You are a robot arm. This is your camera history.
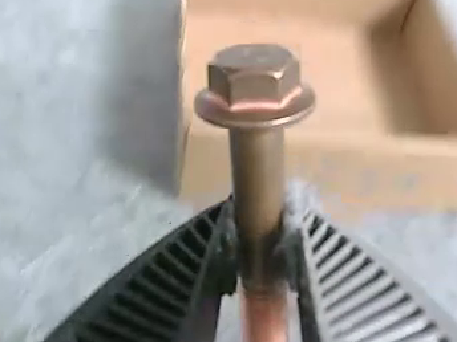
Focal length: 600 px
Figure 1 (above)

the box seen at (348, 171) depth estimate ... 28.0 cm
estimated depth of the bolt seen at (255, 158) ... 10.6 cm
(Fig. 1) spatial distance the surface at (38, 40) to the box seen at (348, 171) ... 19.6 cm
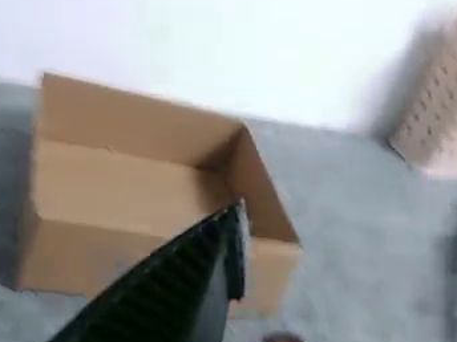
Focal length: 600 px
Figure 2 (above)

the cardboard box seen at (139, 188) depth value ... 43.5 cm
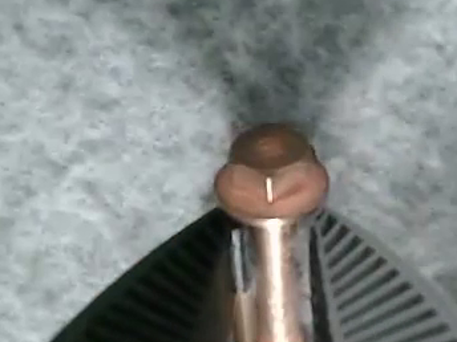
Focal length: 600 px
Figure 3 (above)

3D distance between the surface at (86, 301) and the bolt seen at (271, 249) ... 8.0 cm
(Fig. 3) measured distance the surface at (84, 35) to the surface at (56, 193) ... 4.5 cm
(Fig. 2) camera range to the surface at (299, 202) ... 51.2 cm
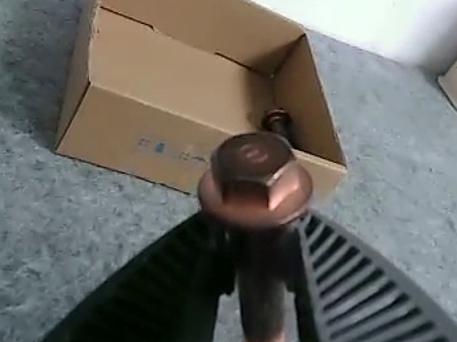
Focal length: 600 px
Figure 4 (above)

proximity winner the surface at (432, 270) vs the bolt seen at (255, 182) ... the bolt seen at (255, 182)
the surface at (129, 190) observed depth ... 32.0 cm
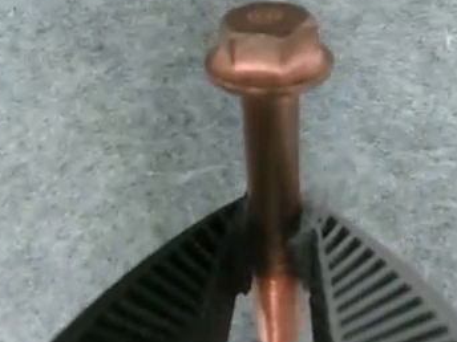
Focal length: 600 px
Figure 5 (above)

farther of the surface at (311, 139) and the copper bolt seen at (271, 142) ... the surface at (311, 139)
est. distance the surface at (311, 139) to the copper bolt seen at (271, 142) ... 12.5 cm
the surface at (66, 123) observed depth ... 25.0 cm
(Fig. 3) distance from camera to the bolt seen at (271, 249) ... 11.9 cm
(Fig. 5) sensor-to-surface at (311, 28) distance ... 10.5 cm
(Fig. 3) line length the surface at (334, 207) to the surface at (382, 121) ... 2.6 cm
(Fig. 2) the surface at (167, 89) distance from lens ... 56.2 cm
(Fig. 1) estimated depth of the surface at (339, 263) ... 10.2 cm
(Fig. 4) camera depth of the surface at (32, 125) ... 31.7 cm
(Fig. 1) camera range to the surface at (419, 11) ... 38.2 cm
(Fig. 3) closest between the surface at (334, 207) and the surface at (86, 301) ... the surface at (334, 207)
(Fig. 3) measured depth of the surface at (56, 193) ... 15.7 cm
